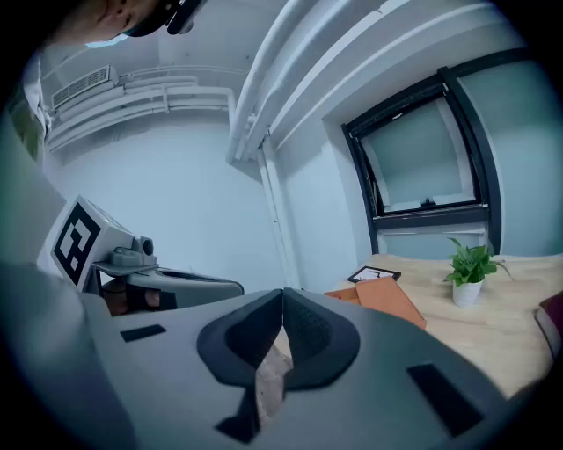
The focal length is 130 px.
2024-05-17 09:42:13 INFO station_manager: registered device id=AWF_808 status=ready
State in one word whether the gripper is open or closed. Closed
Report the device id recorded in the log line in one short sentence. The device id is AWF_808.
Guess how far the box near (387,301) is from the lens. I need it in metres. ~0.30 m
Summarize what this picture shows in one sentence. A wide-angle view over a grey gripper with dark fingers shows a room with pale walls, overhead pipes, a dark-framed window, and a table holding a potted plant and an orange-brown object.
How far away does the point at (178,206) sit from the point where this was shot? I need it in metres. ~1.31 m
Let me check the distance from the box near (387,301) to the point at (222,174). I need it in metres. ~1.89 m
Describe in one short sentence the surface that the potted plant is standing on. It is standing on a light wooden tabletop.
